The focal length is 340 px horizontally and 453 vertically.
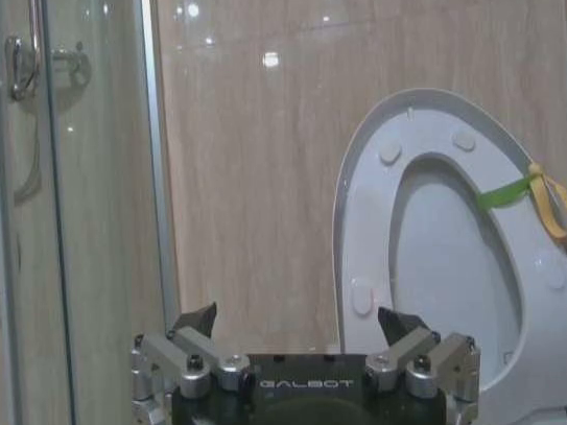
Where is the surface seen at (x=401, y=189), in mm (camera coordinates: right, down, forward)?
(205, -29, 588)

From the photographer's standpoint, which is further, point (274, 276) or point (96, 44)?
point (274, 276)

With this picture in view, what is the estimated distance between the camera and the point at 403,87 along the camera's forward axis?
0.848m

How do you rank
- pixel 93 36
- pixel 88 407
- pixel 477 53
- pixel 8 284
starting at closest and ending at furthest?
pixel 8 284
pixel 88 407
pixel 93 36
pixel 477 53

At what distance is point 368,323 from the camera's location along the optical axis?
1.697ft

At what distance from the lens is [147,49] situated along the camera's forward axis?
85.0cm

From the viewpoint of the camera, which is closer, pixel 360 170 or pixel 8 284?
pixel 8 284

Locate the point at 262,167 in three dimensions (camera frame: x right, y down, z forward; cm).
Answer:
(-5.3, -8.5, 86.5)

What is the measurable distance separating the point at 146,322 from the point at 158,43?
0.526 metres

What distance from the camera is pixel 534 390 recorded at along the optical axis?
49.0cm

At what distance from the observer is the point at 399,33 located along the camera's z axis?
848mm

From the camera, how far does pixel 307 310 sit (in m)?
0.849

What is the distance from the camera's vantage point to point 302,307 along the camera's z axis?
0.850m

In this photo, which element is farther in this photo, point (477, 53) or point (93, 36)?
point (477, 53)

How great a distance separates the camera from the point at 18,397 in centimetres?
44.2

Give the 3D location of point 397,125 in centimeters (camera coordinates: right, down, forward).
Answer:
(20.7, -11.8, 61.5)

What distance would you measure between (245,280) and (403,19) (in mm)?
634

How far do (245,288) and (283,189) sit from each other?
8.27 inches

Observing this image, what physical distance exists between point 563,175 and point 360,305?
66.4 centimetres

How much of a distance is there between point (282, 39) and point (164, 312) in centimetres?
59.2

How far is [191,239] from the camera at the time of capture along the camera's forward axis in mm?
871

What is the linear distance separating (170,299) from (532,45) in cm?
101.7

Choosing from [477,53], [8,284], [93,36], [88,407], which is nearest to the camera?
[8,284]
